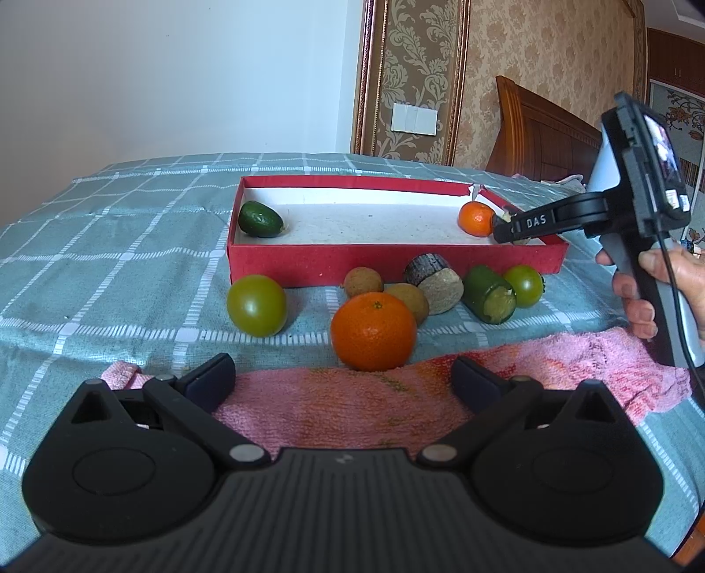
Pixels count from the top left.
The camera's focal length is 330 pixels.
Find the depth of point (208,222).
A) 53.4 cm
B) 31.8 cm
B
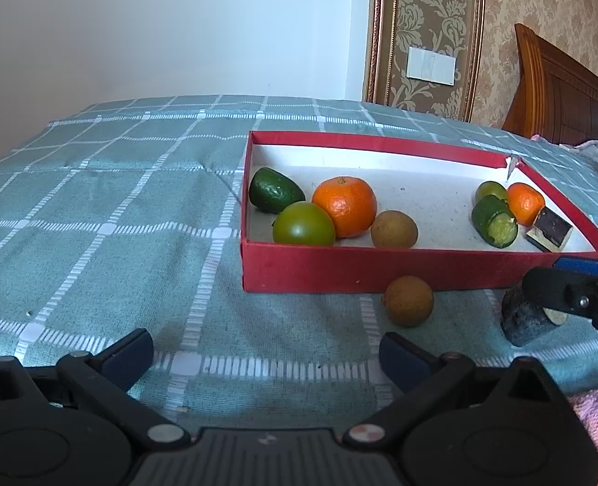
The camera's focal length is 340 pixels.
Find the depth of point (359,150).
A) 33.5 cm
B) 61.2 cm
A
